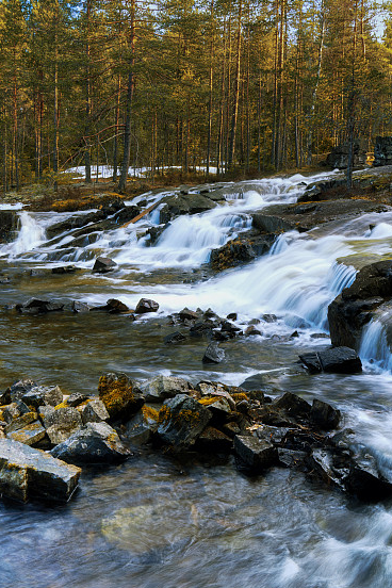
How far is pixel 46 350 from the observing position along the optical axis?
8131mm

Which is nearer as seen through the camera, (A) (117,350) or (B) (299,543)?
(B) (299,543)

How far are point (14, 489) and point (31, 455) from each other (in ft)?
1.09

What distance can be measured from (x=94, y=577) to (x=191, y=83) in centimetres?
2763

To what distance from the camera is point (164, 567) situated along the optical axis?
3.42 meters

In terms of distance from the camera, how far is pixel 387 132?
168 ft

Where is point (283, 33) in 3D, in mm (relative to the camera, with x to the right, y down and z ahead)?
(6016, -17813, 30820)

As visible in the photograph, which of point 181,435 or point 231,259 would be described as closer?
point 181,435

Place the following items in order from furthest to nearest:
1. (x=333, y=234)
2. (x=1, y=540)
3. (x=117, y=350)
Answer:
1. (x=333, y=234)
2. (x=117, y=350)
3. (x=1, y=540)

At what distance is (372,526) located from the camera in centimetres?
379

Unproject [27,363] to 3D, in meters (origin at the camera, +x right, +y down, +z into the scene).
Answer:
(-2.59, 1.05, 7.44)

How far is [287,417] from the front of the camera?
530 centimetres

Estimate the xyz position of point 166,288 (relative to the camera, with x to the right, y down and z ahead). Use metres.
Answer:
(-0.80, -0.18, 13.08)

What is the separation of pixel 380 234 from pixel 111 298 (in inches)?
305

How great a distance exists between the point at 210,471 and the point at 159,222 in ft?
54.4

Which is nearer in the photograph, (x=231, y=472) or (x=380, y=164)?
(x=231, y=472)

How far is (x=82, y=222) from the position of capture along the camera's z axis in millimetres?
21939

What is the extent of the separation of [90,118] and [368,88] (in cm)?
1541

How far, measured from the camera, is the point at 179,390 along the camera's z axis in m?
5.68

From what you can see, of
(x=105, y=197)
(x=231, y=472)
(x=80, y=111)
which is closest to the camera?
(x=231, y=472)

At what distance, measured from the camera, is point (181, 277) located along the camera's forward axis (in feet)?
46.9

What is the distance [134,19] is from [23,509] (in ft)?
83.8

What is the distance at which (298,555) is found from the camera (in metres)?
3.54
